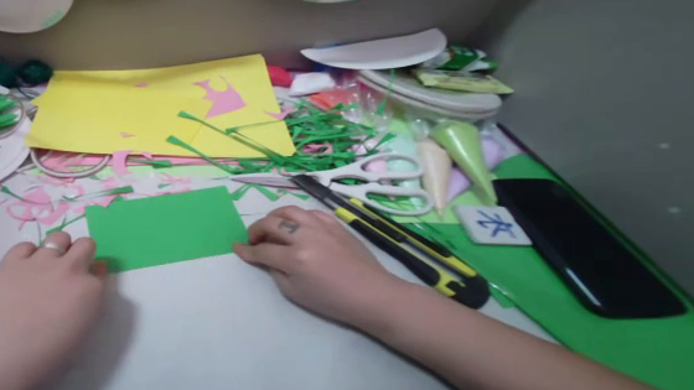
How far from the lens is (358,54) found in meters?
0.545

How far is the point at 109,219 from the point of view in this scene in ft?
1.079

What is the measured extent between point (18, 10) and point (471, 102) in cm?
53.0

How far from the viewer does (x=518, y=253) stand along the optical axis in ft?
1.614

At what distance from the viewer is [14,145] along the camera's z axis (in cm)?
31.3

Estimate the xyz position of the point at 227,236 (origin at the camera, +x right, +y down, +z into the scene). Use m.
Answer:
(-0.103, 0.056, 0.374)

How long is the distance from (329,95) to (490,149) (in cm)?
18.4

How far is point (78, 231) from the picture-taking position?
31.1cm

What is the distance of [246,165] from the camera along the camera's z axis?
0.435 metres

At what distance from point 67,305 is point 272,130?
33.4 centimetres

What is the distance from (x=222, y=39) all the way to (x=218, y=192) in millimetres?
305

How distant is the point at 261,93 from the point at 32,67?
310 mm

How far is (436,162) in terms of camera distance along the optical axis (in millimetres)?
509

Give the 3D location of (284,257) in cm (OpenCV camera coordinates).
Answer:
(-4.4, 6.3, 31.9)

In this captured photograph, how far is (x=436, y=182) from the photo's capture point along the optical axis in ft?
1.643

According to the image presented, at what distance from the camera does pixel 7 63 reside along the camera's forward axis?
36.2 centimetres

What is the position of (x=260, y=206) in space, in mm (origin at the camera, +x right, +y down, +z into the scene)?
(-80, 18, 413)

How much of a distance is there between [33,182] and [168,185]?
14.2cm
